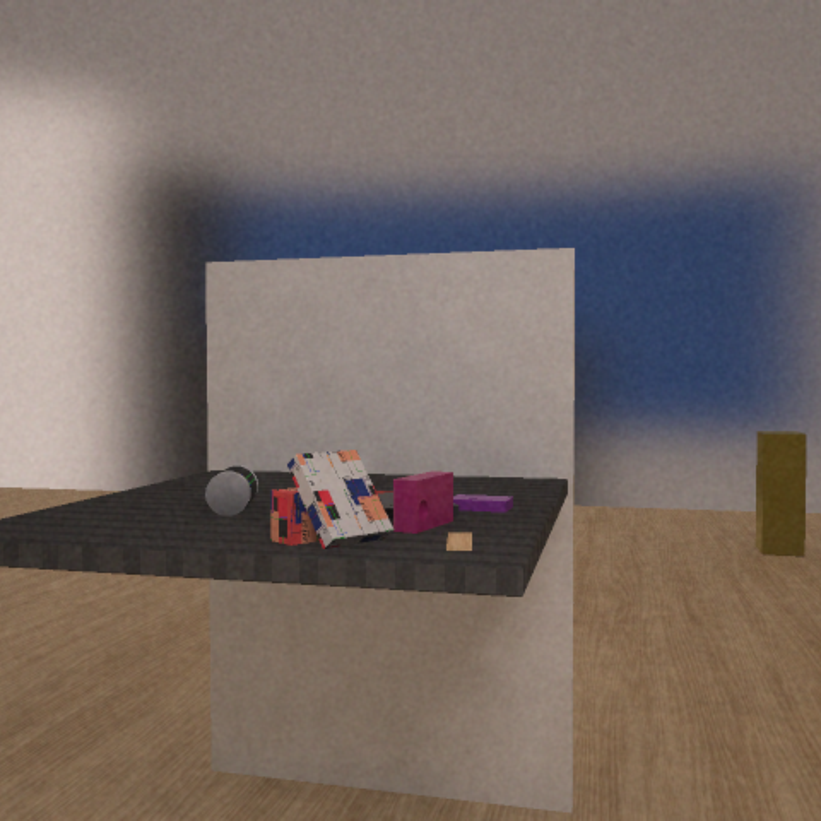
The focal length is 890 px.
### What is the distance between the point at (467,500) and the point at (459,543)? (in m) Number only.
0.264

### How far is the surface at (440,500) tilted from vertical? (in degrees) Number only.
0

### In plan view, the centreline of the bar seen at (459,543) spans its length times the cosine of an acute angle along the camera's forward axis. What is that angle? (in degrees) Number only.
4

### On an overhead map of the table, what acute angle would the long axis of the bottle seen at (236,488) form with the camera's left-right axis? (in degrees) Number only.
87

